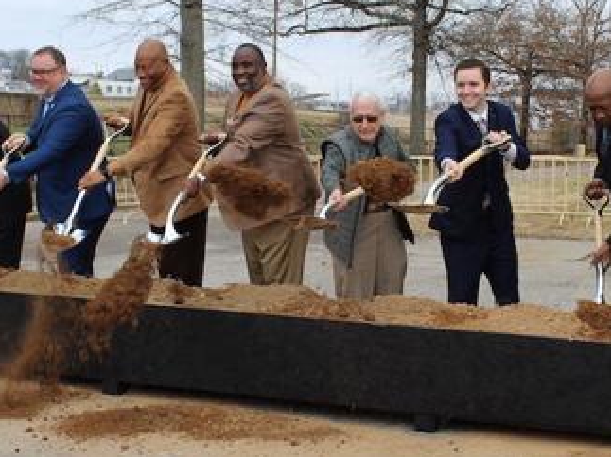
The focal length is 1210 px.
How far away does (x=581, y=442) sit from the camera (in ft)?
17.4

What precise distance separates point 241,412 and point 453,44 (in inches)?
1159

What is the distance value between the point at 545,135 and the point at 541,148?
0.66 metres

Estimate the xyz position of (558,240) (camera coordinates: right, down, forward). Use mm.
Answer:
(3379, 164, 15983)

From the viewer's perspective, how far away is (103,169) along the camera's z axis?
23.0 feet

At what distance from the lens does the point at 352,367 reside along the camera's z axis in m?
5.61

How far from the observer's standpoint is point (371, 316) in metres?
5.71

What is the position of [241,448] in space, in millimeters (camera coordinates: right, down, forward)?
(-280, 962, 5253)

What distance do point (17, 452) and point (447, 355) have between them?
6.32ft

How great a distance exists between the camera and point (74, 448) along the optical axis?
529 centimetres

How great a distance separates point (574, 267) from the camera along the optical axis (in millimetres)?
12934

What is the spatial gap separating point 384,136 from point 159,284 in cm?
155

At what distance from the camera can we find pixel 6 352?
647 cm

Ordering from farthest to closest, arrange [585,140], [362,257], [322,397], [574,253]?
[585,140]
[574,253]
[362,257]
[322,397]

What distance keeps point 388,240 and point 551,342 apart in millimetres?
1850

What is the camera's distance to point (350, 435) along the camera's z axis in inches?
215

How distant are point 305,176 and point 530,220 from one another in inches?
479

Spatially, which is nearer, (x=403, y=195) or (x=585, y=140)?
(x=403, y=195)

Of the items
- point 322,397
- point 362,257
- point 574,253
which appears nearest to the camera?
point 322,397

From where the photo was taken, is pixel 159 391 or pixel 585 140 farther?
pixel 585 140

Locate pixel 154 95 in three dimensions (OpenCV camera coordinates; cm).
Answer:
(-89, -78, 716)

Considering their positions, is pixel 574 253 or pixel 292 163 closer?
pixel 292 163

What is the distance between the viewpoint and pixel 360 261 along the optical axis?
22.5 ft
